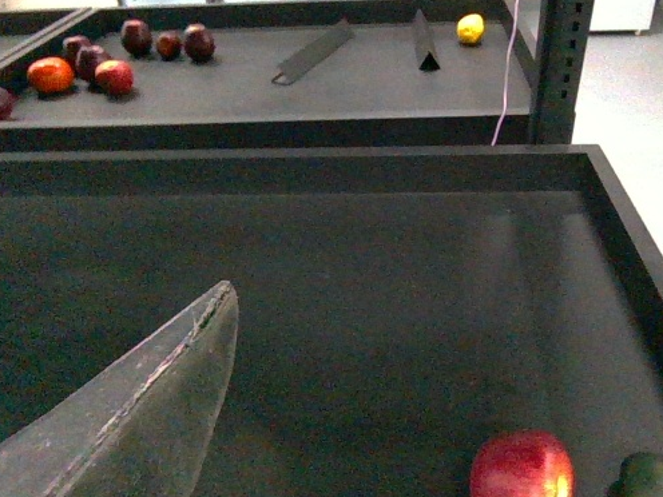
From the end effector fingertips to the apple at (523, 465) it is 37.1 cm.
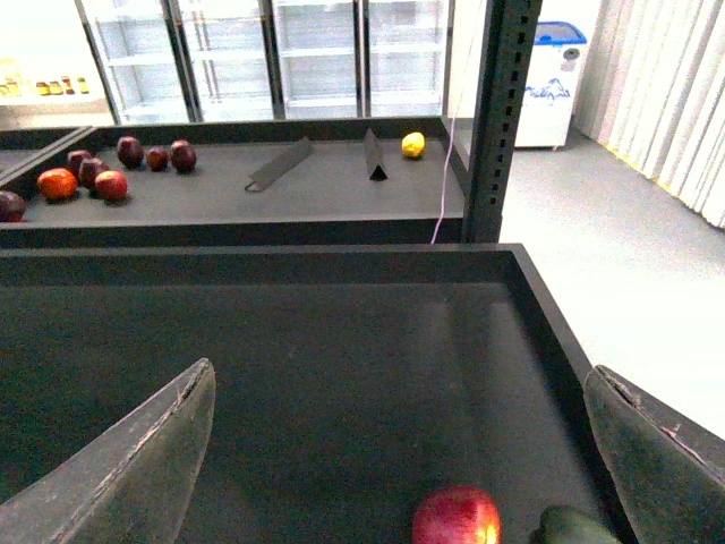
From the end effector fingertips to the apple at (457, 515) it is 37.1 cm.
